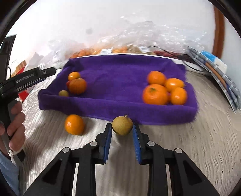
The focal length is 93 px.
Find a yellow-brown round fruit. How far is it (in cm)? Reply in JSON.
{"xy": [122, 126], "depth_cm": 11.0}
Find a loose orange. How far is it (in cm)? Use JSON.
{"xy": [74, 124], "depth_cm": 12.2}
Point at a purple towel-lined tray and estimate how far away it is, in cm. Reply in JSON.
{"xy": [114, 108], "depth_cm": 13.1}
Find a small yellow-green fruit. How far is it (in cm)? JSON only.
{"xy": [63, 93], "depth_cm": 17.6}
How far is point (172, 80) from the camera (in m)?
0.16
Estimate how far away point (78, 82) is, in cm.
18.1
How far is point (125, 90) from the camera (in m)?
0.19
